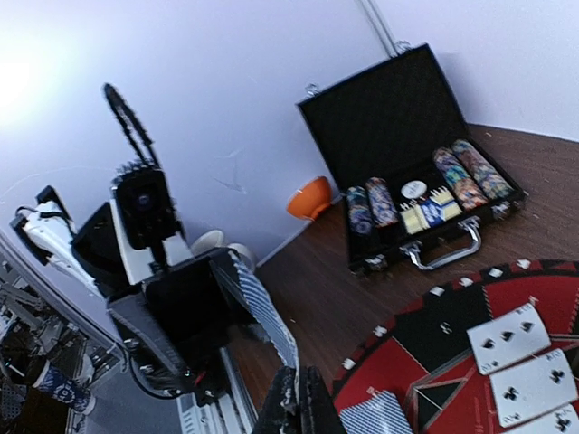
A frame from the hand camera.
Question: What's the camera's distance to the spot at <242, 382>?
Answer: It's about 42.8cm away.

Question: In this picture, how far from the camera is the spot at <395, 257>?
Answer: That's 44.3cm.

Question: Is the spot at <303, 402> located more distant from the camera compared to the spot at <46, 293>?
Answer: No

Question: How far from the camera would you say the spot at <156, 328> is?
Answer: 14.6cm.

